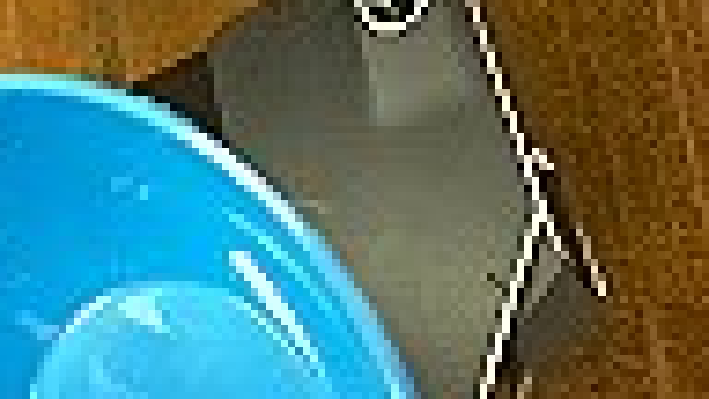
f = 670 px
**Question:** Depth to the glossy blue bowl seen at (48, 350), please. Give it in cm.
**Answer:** ~18.6 cm.

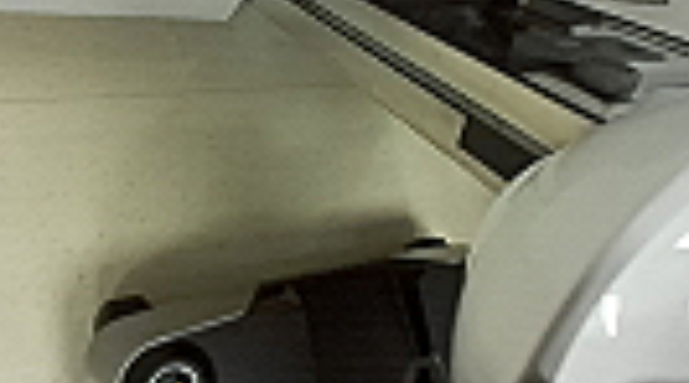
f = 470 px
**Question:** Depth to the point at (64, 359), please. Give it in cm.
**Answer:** ~74.4 cm.

